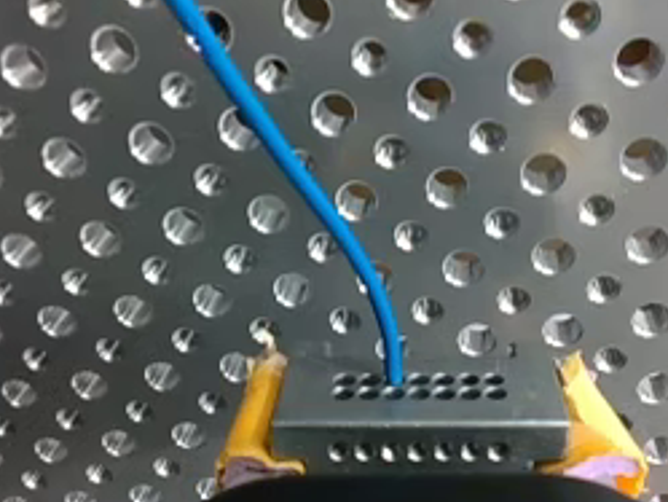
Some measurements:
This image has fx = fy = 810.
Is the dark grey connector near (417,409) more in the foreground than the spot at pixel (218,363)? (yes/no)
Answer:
yes
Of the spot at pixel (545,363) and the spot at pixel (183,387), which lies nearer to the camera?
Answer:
the spot at pixel (545,363)
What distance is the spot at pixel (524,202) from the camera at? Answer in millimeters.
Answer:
170 mm
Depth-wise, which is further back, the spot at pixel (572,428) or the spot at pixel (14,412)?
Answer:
the spot at pixel (14,412)
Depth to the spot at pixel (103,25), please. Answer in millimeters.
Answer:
165 mm
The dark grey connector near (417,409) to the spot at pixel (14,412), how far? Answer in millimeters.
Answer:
147 mm
